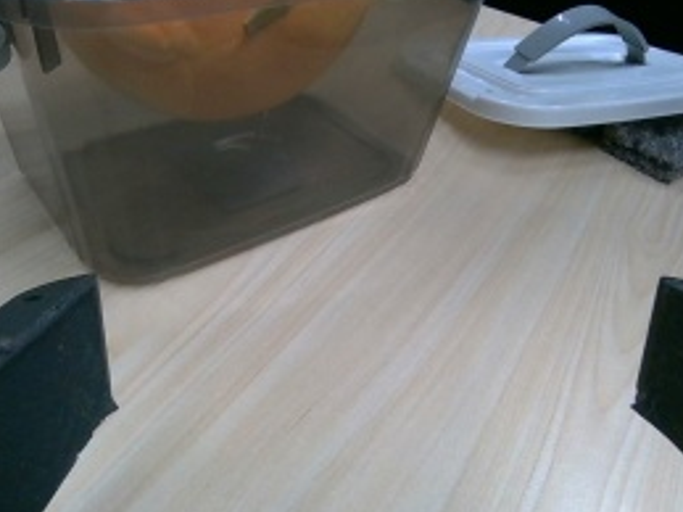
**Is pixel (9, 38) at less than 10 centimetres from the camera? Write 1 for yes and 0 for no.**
0

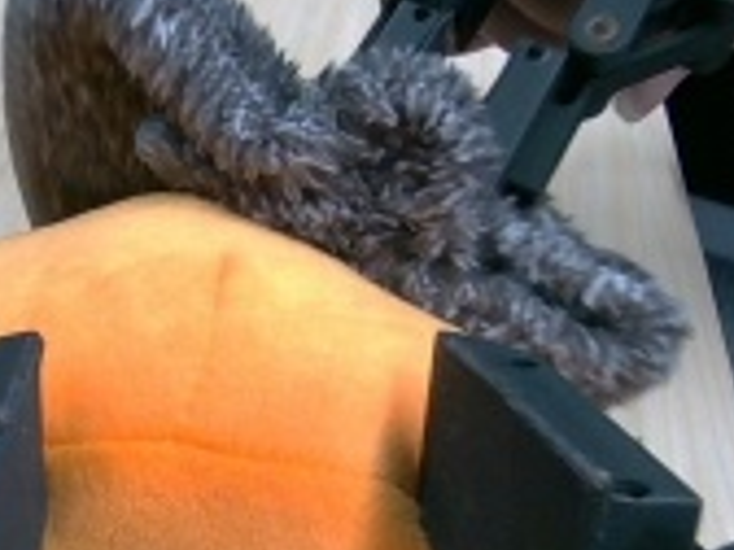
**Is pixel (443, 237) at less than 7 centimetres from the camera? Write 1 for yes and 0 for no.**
0

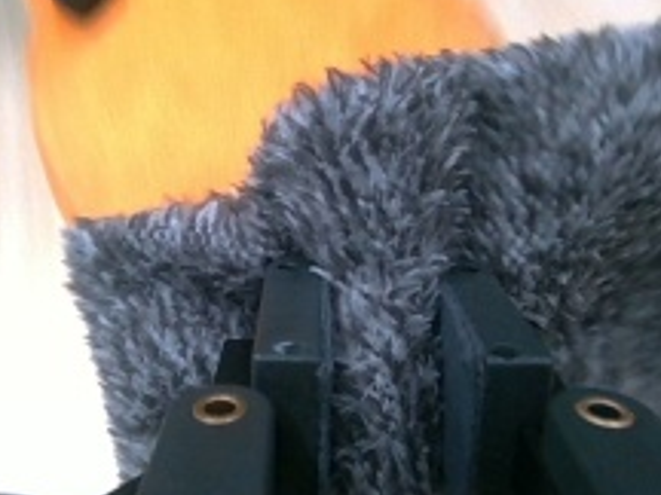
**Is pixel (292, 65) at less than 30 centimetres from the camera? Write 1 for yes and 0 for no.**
1

